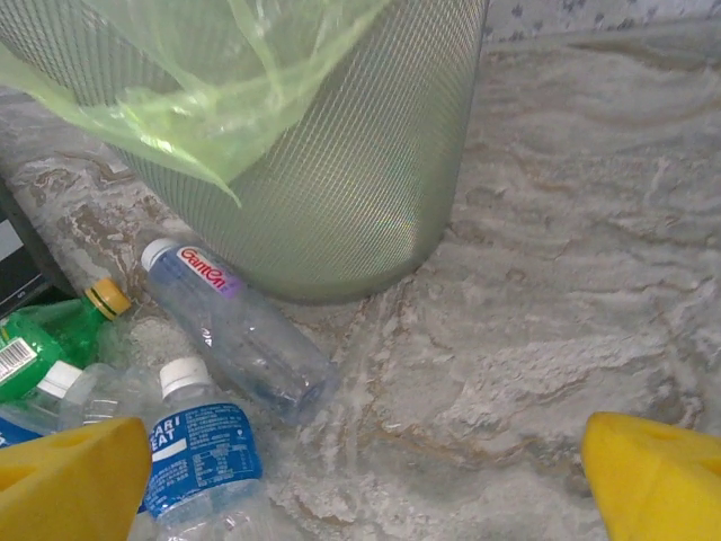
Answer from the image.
**To push the white cap seen at (181, 372) away from the gripper, which side of it should your hand go on, right or left, as seen from the camera?
[A] left
[B] right**
[B]

**If this photo were rotated 180 degrees, would the white cap seen at (181, 372) end up right of centre?
[A] yes
[B] no**
[A]

